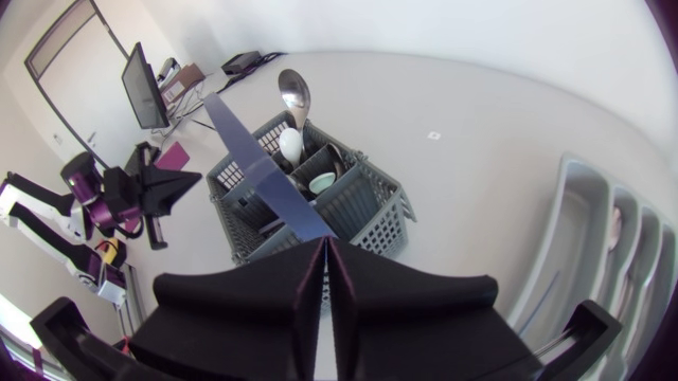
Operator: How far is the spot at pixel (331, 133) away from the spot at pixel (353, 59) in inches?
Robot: 13 in
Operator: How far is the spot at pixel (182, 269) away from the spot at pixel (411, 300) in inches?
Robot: 19 in
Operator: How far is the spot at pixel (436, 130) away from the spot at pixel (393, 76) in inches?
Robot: 8 in
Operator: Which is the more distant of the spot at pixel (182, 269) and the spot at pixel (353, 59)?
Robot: the spot at pixel (353, 59)
